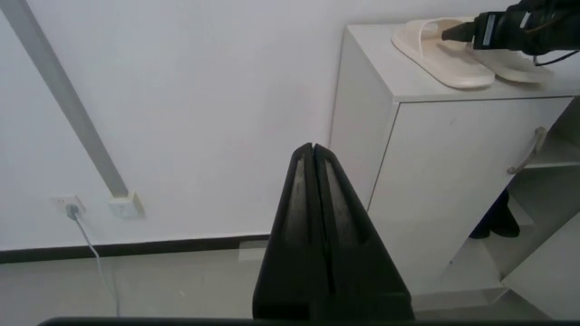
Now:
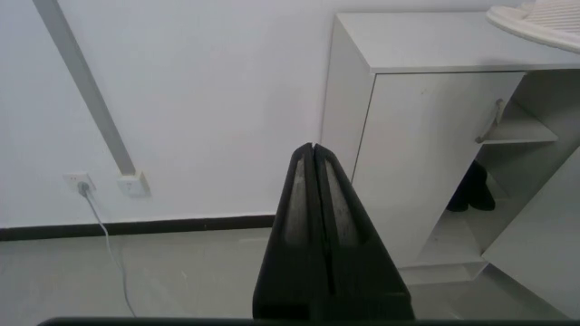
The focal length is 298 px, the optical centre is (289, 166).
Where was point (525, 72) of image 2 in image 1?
[572, 98]
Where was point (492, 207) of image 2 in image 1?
[516, 234]
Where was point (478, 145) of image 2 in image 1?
[511, 175]
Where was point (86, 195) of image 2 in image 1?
[75, 217]
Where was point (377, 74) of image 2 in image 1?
[401, 103]
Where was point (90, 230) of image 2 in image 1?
[79, 252]
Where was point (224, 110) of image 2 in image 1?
[222, 129]
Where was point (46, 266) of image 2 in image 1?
[33, 292]
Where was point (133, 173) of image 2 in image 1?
[126, 195]
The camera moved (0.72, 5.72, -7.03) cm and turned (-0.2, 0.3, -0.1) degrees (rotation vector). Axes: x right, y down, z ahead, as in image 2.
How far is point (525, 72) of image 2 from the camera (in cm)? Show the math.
Match in image 1: (572, 98)
Lens distortion: small
Corrected for the turn = (572, 98) rotated by (0.2, -0.3, 0.1) degrees = (569, 98)
Disparity in x = 569 - 525 = 44 px
Pixels from centre = 569 - 289 = 280 px
Depth = (focal length * move right - pixels from centre * move ahead) / disparity = (298 * 0.72 - 280 * (-7.03)) / 44 = (214.56 - (-1968.4)) / 44 = 2182.96 / 44 = 49.6 cm
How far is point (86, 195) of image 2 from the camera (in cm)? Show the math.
Match in image 1: (75, 217)
Lens distortion: small
Corrected for the turn = (75, 217) rotated by (0.2, -0.3, 0.1) degrees = (73, 216)
Disparity in y = 216 - 195 = 21 px
Pixels from centre = 216 - 166 = 50 px
Depth = (focal length * move down - pixels from centre * move ahead) / disparity = (298 * 5.72 - 50 * (-7.03)) / 21 = (1704.56 - (-351.5)) / 21 = 2056.06 / 21 = 97.9 cm
